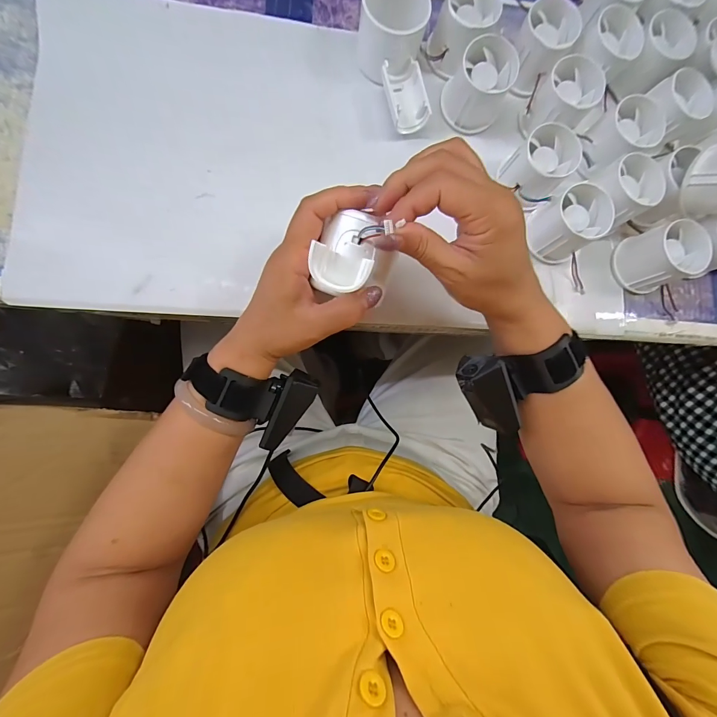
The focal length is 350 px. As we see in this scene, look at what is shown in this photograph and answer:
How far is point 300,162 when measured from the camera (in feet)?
1.085

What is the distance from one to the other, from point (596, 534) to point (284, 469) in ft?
0.914

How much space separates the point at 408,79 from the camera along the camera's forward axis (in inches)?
12.90

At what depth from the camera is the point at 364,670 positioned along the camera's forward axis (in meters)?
0.158

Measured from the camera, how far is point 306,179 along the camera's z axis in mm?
330

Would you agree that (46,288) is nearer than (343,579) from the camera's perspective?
No

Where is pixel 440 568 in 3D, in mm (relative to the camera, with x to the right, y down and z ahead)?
(49, 125, 205)

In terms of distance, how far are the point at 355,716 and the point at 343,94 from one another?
1.470 feet

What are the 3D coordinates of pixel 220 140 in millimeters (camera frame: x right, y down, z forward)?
(-127, -202, 319)

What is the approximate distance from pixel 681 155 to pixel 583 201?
0.110 m

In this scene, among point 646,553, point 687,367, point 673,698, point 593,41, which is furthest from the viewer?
point 687,367

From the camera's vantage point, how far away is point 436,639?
17.5 cm

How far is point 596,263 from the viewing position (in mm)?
353

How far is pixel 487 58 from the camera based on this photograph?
12.26 inches

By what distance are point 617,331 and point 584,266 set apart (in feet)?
0.240

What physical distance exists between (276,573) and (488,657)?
11.8 cm

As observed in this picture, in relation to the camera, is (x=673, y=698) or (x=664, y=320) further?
(x=664, y=320)

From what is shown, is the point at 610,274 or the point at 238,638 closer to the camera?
the point at 238,638

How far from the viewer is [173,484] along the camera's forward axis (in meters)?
0.262

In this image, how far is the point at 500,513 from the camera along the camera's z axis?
1.592 ft

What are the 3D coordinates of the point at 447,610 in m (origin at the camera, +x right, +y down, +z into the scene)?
(0.048, 0.136, 0.187)

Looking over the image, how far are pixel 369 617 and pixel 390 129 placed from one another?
1.291 ft

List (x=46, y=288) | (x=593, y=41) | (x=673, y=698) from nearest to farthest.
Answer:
1. (x=673, y=698)
2. (x=46, y=288)
3. (x=593, y=41)
